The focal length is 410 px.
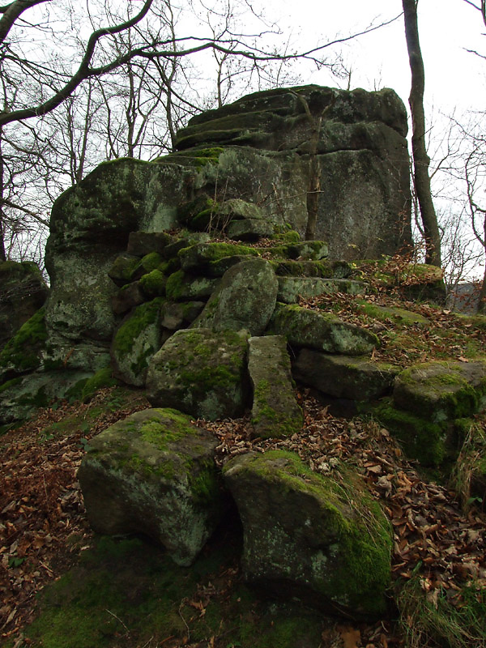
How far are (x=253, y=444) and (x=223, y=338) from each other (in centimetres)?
172

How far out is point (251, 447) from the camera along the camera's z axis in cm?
401

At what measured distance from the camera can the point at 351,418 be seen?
4477mm

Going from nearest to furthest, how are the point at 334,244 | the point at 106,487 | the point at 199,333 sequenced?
1. the point at 106,487
2. the point at 199,333
3. the point at 334,244

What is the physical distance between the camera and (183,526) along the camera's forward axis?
3521mm

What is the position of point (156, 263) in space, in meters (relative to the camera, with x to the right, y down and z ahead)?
(-1.70, -1.19, 8.06)

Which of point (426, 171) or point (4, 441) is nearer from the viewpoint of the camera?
point (4, 441)

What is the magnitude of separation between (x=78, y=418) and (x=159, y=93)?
1817cm

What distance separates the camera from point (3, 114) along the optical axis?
7.84 meters

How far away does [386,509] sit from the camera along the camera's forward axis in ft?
11.1

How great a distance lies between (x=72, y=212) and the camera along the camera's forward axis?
9.20m

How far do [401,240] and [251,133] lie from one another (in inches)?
214

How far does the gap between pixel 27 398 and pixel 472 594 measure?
26.4 ft

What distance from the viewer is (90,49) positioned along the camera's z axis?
25.5 ft

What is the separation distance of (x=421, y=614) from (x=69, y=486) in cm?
376

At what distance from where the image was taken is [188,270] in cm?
710

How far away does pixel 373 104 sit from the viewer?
1260 centimetres

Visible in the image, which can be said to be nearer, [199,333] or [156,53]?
[199,333]

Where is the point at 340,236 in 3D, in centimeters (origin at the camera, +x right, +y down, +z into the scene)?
(278, -248, 1166)

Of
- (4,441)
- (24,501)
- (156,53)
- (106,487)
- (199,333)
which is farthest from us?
(156,53)

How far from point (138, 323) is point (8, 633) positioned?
4.92 m

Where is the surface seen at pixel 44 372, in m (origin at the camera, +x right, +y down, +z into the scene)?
(-4.17, 1.01, 8.58)

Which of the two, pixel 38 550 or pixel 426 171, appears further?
pixel 426 171
